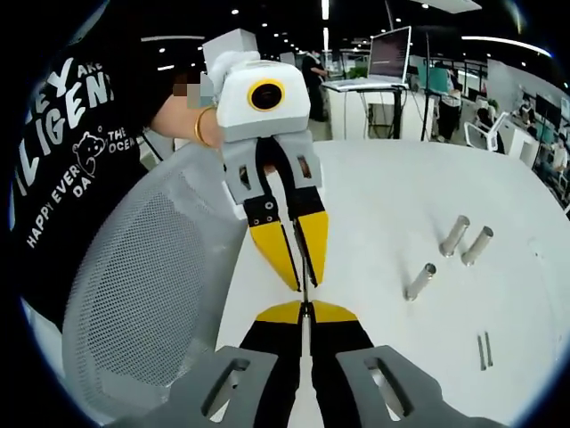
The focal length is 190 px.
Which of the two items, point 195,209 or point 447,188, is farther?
point 447,188

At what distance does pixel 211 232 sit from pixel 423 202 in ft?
1.23

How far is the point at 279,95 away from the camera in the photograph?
11.8 cm

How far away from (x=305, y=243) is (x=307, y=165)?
0.209 ft

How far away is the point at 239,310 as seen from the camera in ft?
0.68

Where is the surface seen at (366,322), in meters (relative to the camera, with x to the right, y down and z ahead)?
(0.077, 0.115, 0.175)

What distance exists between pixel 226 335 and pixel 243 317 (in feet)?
0.11

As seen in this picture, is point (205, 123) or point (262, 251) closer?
point (262, 251)

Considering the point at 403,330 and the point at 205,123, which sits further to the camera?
the point at 205,123

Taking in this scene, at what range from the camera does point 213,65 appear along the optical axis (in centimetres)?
11.0

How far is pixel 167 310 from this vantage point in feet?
0.61

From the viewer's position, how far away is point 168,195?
0.23 meters

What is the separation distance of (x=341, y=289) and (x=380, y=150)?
1.325 feet

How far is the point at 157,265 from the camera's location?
0.19 m

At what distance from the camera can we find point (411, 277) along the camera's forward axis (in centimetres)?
20.0

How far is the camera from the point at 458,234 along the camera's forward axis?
177 mm

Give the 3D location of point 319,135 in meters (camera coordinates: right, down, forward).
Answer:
(0.322, -1.164, 2.516)

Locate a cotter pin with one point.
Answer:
[303, 268]
